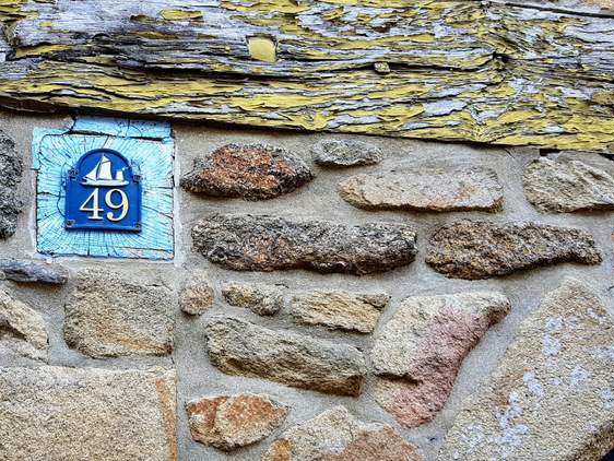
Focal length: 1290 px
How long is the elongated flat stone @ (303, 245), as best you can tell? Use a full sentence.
Tip to tip, the elongated flat stone @ (303, 245) measures about 1.1 feet.
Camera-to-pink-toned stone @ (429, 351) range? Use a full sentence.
The range from the camera to the pink-toned stone @ (429, 351) is 6.4 feet.
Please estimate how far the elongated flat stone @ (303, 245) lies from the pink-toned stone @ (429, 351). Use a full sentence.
The actual distance between the elongated flat stone @ (303, 245) and the pink-toned stone @ (429, 351) is close to 0.8 feet.
